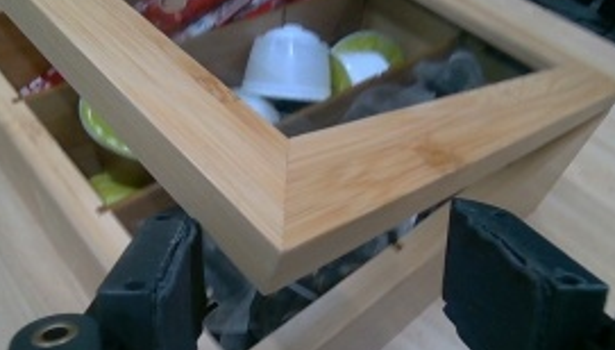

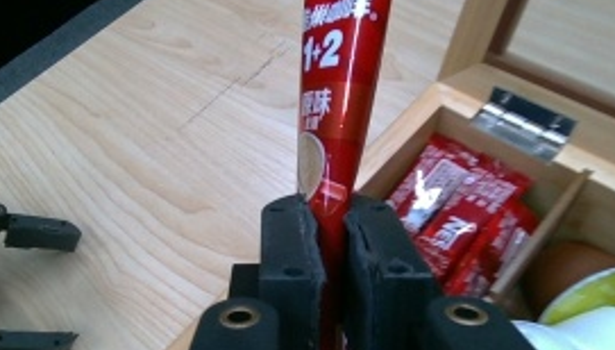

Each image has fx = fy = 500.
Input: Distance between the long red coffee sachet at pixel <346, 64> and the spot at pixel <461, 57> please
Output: 16.3 centimetres
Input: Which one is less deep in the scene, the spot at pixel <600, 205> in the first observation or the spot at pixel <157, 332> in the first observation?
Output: the spot at pixel <157, 332> in the first observation
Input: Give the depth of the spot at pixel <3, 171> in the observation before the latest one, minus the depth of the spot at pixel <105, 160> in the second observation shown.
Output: -9.1 centimetres
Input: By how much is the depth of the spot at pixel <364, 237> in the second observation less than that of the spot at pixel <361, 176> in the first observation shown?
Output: 2.0 centimetres
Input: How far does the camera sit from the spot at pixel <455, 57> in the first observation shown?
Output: 24.7 centimetres
